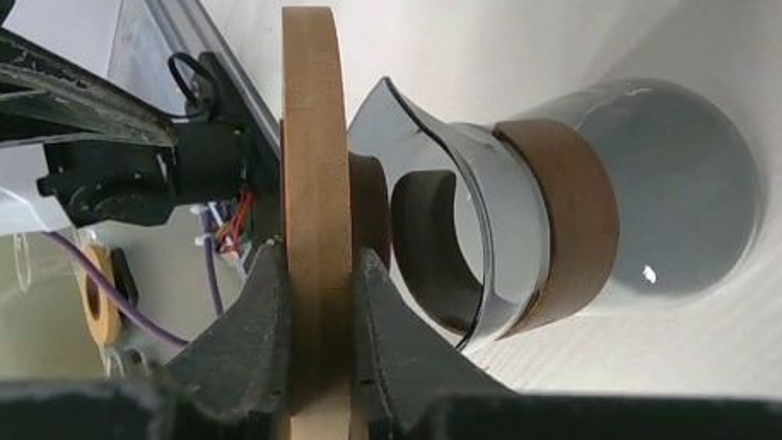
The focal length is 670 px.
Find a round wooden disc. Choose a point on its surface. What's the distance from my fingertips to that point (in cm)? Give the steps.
Where the fingertips would meet: pixel (328, 258), depth ≈ 14.9 cm
Round wooden disc: pixel (313, 133), depth ≈ 13.3 cm
Ahead = object depth − fingertip depth = 13.3 − 14.9 = -1.6 cm
Right of the fingertips ≈ -0.3 cm
Down from the fingertips ≈ -2.7 cm
Total distance = √(ahead² + right² + down²) = √((-1.6)² + (-0.3)² + (-2.7)²) = 3.2 cm
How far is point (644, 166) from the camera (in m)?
0.217
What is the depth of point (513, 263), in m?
0.181
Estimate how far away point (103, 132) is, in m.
0.201
